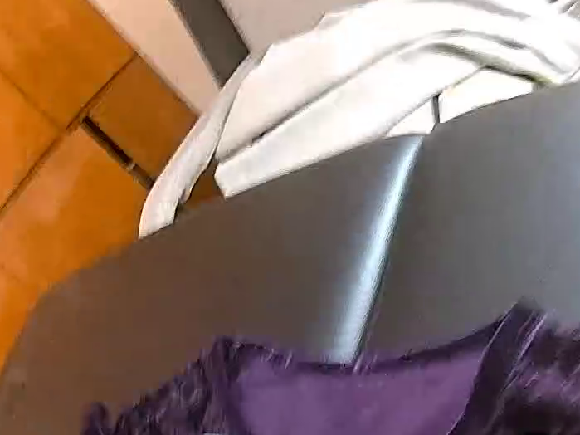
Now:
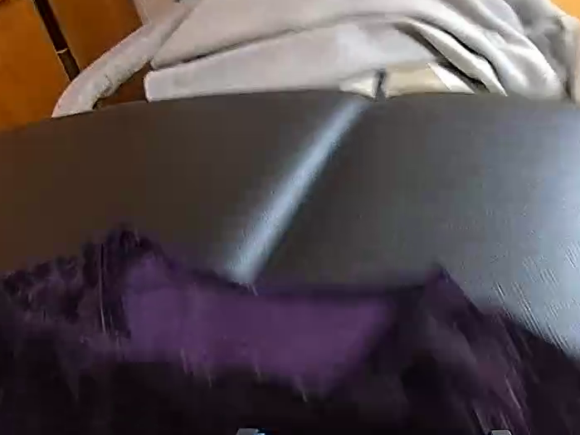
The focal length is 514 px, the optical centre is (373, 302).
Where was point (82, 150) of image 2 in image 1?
[173, 263]
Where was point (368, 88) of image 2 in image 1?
[426, 118]
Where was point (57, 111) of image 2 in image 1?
[143, 228]
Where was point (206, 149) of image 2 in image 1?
[284, 233]
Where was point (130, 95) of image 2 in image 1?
[205, 195]
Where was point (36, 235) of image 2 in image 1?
[150, 356]
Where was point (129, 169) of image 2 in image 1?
[220, 272]
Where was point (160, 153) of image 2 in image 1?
[244, 249]
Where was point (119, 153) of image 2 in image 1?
[206, 258]
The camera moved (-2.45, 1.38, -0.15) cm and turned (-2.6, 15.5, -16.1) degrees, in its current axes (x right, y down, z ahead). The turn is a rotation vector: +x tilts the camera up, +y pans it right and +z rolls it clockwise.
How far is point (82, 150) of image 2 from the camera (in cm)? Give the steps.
Match in image 1: (173, 263)
Lens distortion: too large to triangulate
Depth: about 42.8 cm
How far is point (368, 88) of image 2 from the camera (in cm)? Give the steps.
Match in image 1: (426, 118)
Lens distortion: too large to triangulate
Depth: about 58.8 cm
